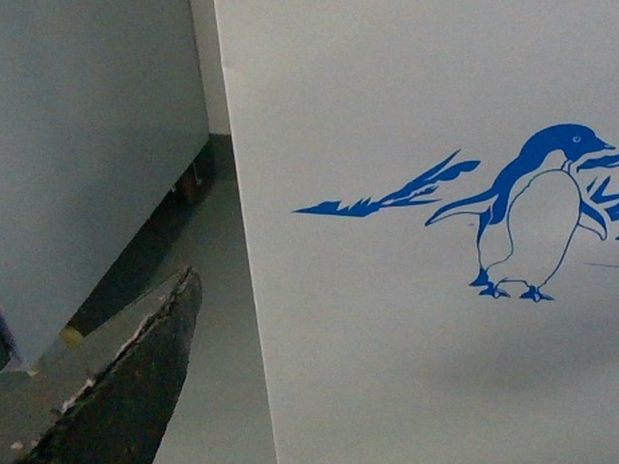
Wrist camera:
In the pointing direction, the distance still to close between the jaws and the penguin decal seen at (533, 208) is 19.4 cm.
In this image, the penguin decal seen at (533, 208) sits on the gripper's right.
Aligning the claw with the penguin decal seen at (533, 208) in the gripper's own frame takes 9.5 cm right and 11.0 cm down.
